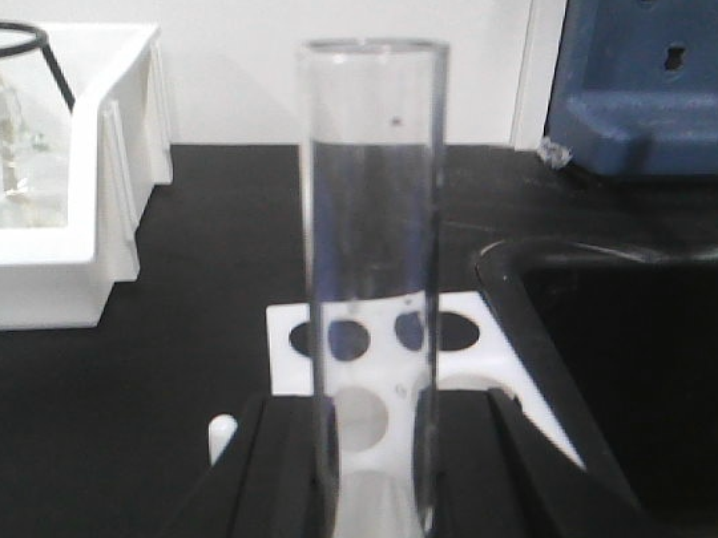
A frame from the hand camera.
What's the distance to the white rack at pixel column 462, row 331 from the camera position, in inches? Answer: 13.9 inches
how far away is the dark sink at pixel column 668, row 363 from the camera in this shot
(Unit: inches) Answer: 18.5 inches
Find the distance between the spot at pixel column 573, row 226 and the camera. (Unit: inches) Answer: 18.4 inches
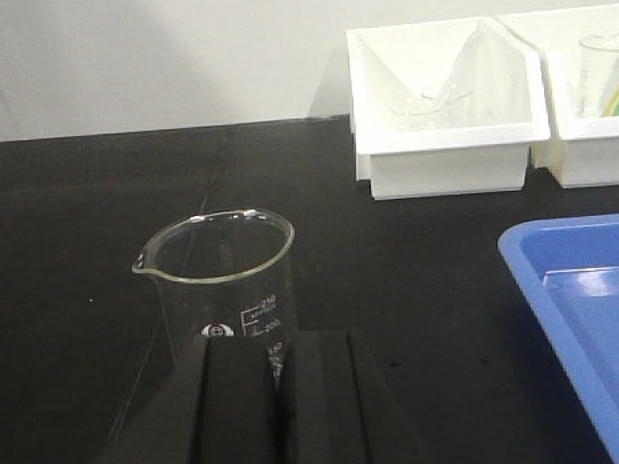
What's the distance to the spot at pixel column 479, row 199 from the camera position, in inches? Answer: 22.8 inches
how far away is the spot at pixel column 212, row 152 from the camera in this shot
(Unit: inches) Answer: 29.6 inches
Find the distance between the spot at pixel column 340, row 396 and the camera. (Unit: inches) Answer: 3.7 inches
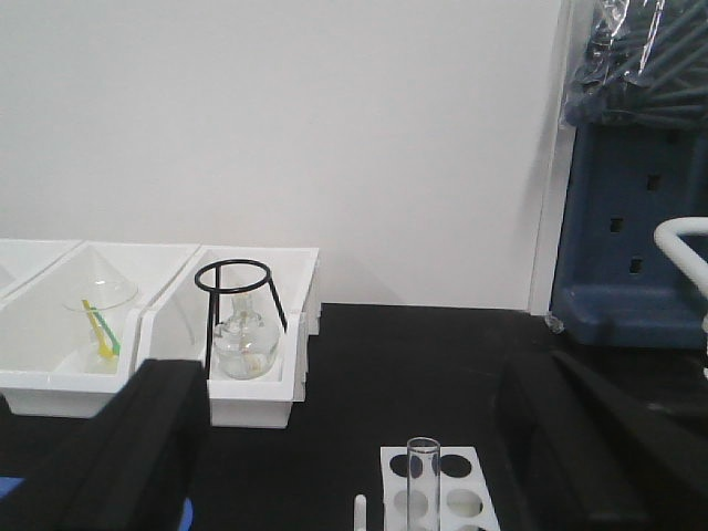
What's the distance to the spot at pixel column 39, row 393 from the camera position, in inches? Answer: 22.0 inches
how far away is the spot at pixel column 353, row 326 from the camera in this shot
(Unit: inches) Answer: 29.4 inches
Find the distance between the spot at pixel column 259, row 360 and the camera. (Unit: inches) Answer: 24.5 inches
